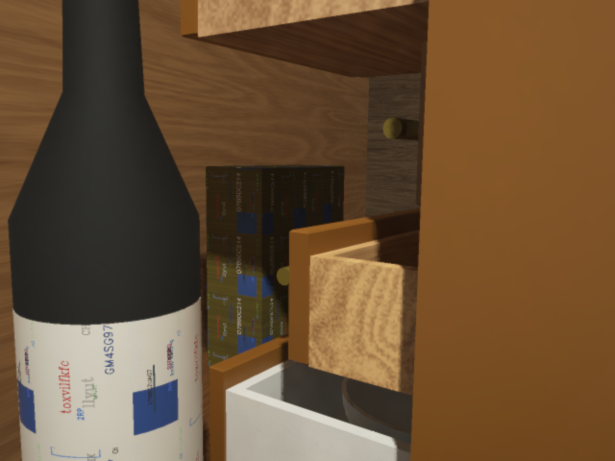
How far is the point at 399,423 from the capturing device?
1.284 feet

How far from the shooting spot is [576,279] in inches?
7.55

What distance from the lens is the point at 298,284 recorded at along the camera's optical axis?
0.946 feet

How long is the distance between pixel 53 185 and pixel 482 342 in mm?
172

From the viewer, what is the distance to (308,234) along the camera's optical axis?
0.282 metres

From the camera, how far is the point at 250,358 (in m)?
0.348

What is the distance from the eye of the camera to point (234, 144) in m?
0.706

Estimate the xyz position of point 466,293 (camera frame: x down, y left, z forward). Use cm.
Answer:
(2.4, -6.2, 21.5)

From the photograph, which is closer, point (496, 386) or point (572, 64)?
point (572, 64)

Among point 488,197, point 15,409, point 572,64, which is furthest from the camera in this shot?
point 15,409

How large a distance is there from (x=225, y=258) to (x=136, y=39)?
0.922 ft

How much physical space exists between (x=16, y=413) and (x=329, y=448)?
0.273 metres

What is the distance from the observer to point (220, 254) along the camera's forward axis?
487 millimetres

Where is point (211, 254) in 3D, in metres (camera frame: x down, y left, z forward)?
(0.022, 0.085, 0.493)

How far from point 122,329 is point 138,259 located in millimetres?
27

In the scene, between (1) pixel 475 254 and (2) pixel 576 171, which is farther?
(1) pixel 475 254

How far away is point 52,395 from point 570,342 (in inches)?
7.50

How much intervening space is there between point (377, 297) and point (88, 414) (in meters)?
0.134

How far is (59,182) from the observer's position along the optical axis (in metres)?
0.204

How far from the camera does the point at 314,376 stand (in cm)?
39.5

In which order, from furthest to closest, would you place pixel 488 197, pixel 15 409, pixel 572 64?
pixel 15 409, pixel 488 197, pixel 572 64

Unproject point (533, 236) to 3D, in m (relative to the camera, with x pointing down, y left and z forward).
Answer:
(0.002, -0.081, 0.198)

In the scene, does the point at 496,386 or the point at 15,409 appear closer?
the point at 496,386
